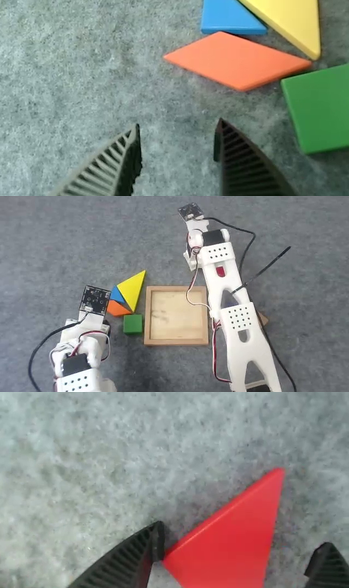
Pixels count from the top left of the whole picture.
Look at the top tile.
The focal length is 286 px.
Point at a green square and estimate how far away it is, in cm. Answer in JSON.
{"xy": [330, 104], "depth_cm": 11.6}
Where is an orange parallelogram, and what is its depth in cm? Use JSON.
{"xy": [238, 61], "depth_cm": 13.5}
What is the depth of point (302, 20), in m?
0.13
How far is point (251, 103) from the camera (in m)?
0.14
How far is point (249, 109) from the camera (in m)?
0.14
